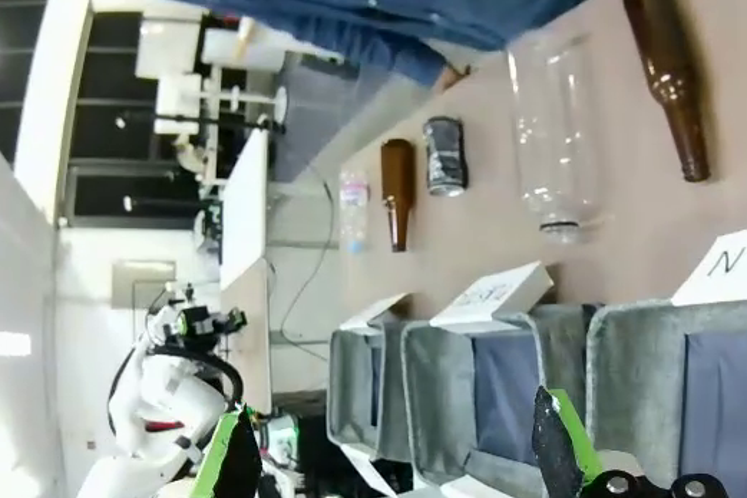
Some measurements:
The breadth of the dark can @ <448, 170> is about 5 cm.
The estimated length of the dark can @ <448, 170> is 12 cm.
